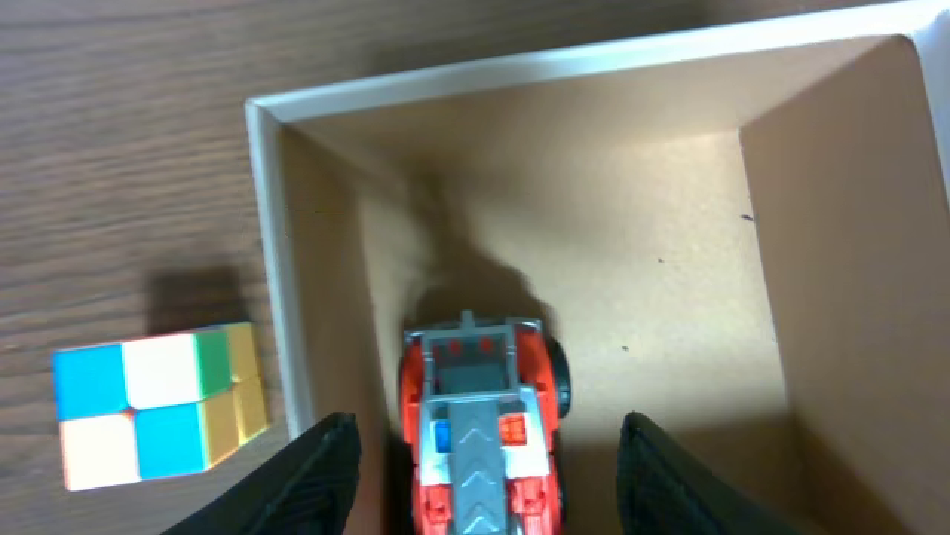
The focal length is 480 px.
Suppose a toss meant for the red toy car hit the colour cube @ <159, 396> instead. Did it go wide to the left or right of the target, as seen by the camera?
left
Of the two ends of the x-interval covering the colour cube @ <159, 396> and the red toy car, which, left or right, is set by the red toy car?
right
